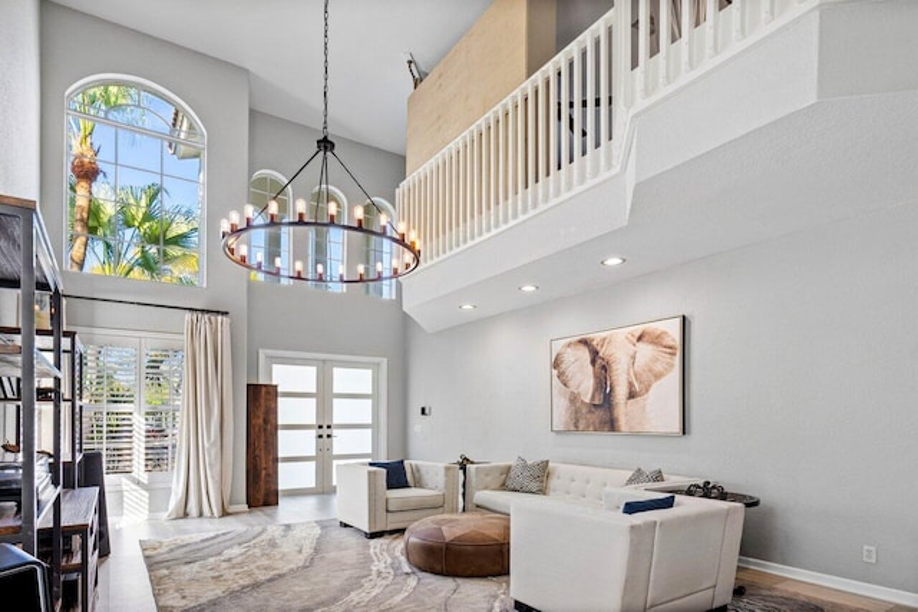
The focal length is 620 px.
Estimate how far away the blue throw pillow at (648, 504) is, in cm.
364.5
